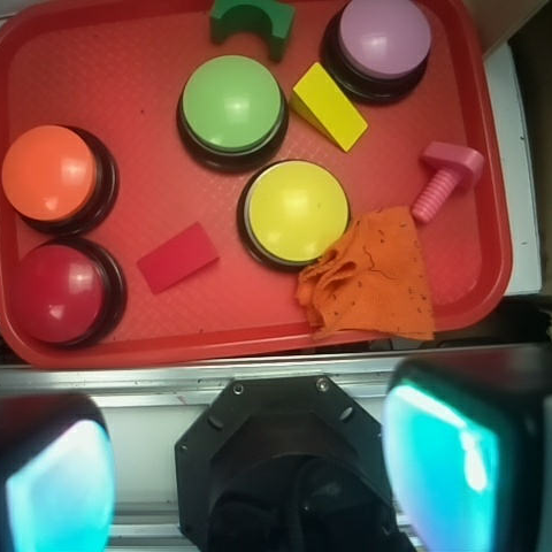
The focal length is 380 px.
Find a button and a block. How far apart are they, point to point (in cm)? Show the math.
Button: at (61, 292), depth ≈ 26.3 cm
Block: at (178, 257), depth ≈ 29.4 cm
Offset across the image ≈ 8.2 cm
Depth offset = 29.4 − 26.3 = 3.1 cm
Total distance = √(offset across the image² + depth offset²) = √(8.2² + 3.1²) = 8.8 cm
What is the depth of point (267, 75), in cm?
27.1
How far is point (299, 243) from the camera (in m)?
0.27
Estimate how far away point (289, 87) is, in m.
0.31
